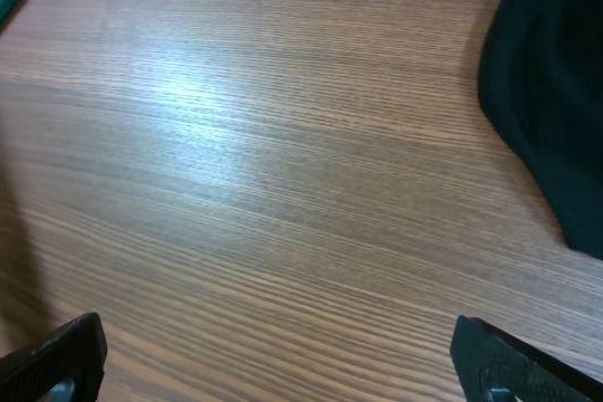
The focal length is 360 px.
sideways and up-down end effector shift to the green cloth seen at (564, 55): right by 16.0 cm, then up by 6.1 cm
TCP to the green cloth seen at (564, 55) along tool axis: 15.4 cm
